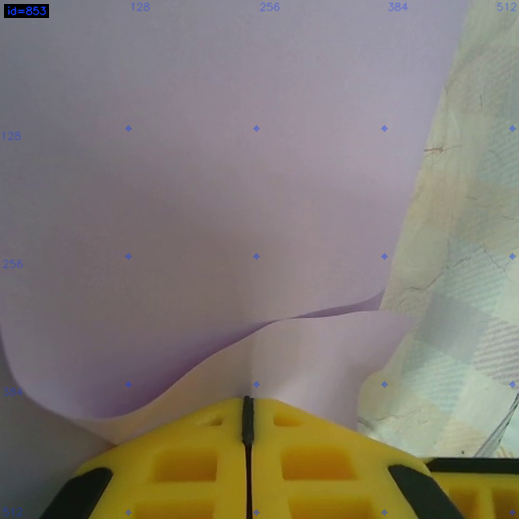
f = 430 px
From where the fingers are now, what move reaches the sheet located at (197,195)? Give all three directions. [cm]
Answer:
0.8 centimeters left, 5.3 centimeters up, 0.6 centimeters back.
